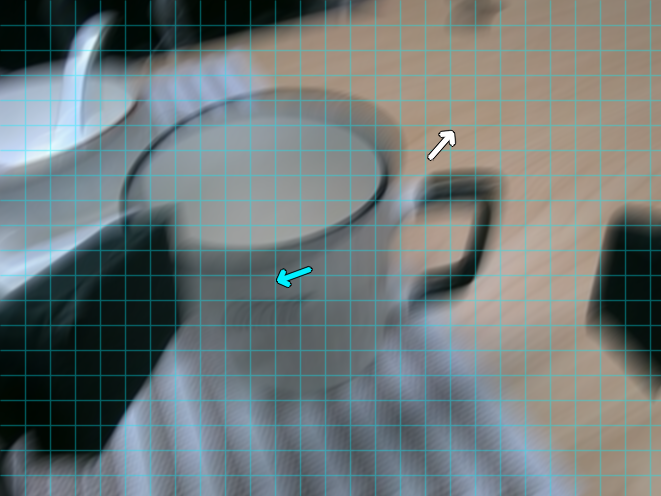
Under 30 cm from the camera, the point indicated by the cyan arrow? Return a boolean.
True
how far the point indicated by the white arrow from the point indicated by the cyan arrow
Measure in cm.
22.9 cm.
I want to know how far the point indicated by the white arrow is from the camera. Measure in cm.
32.2 cm.
